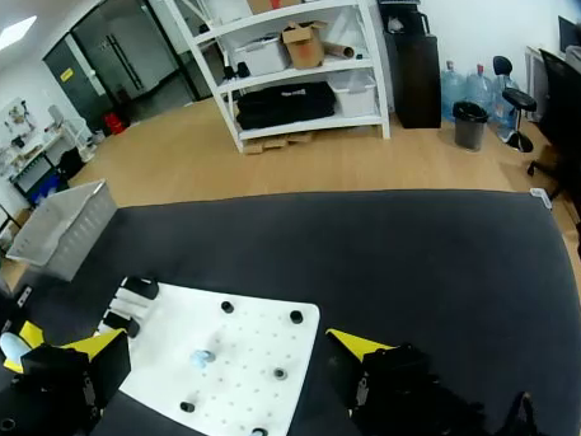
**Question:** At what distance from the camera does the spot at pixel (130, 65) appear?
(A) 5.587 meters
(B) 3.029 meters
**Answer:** (B) 3.029 meters

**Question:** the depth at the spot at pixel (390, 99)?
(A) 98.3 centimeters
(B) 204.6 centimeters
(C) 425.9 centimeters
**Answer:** (B) 204.6 centimeters

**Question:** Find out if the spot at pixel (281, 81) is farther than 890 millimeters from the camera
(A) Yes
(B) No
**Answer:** (A) Yes

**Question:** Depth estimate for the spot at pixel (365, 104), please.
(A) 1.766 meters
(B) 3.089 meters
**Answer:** (A) 1.766 meters

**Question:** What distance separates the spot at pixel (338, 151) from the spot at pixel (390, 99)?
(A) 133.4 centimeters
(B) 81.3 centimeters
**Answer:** (B) 81.3 centimeters

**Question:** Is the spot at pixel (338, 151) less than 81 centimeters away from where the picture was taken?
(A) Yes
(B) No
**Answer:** (B) No

